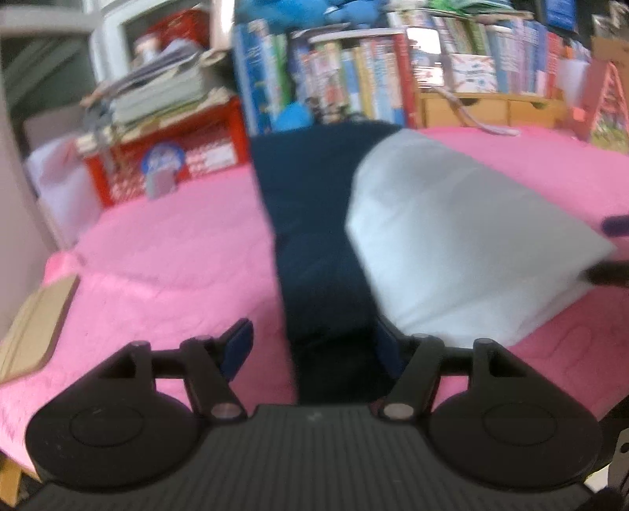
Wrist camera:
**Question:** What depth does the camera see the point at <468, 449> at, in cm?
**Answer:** 4

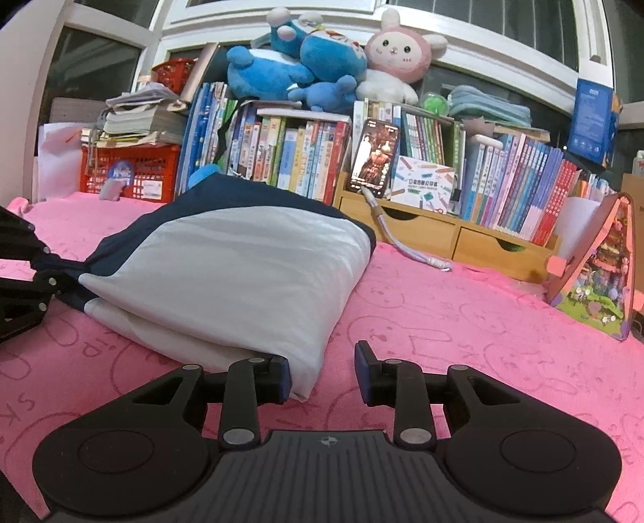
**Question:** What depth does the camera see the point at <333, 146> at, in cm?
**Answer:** 55

